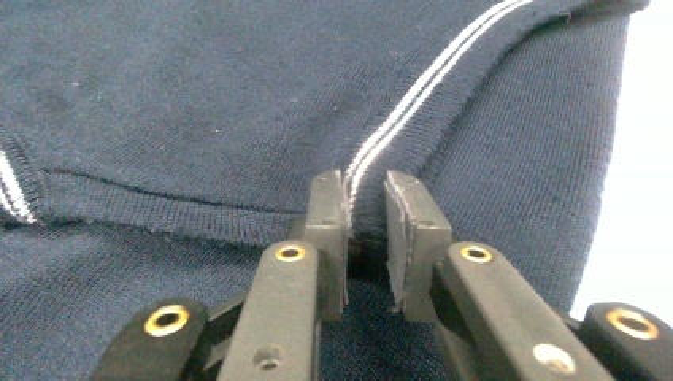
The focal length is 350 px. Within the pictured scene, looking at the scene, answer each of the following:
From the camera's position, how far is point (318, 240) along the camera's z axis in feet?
0.251

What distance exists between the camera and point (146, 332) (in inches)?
2.21

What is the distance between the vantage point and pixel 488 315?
5.8 centimetres

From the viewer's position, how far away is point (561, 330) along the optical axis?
0.053 metres

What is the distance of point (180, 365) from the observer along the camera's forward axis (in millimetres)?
51

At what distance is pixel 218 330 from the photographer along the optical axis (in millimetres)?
63

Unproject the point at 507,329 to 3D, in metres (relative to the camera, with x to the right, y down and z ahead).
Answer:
(0.027, 0.022, 0.054)

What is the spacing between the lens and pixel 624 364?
5.5 cm

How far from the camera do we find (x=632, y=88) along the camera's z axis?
16.3 cm

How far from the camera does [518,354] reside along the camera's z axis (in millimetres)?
50
